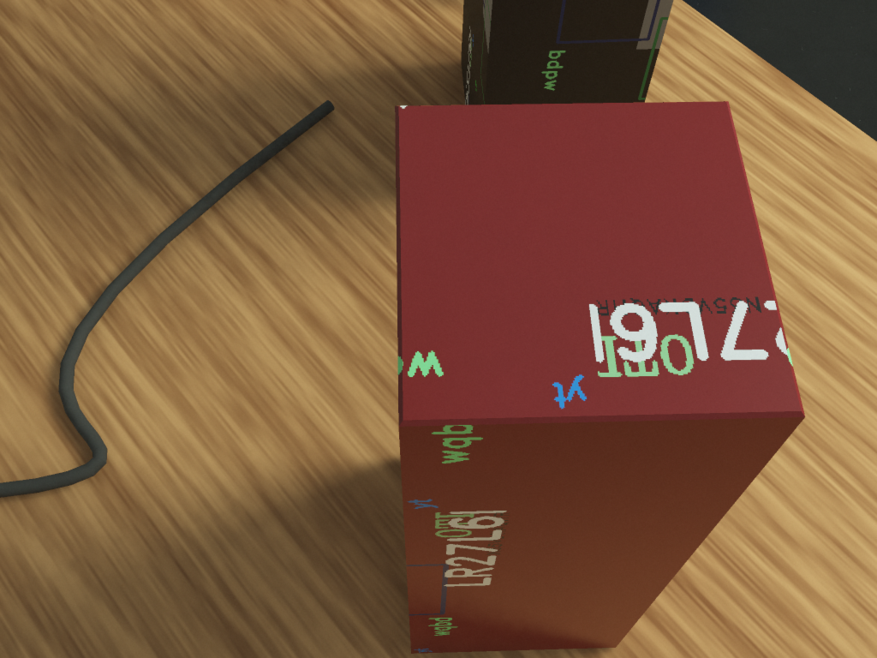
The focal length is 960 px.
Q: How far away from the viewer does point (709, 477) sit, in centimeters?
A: Maybe 18.9 centimetres.
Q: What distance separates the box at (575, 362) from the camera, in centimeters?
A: 16.9 centimetres from the camera.
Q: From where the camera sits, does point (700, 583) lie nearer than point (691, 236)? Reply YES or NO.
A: NO
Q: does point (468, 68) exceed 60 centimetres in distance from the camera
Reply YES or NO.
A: NO
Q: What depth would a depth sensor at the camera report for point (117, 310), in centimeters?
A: 39.4 centimetres or so.
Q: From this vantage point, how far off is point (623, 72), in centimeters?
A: About 35.5 centimetres from the camera.
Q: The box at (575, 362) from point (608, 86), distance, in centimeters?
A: They're about 21.9 centimetres apart.
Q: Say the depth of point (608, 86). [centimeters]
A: 36.1 centimetres or so.
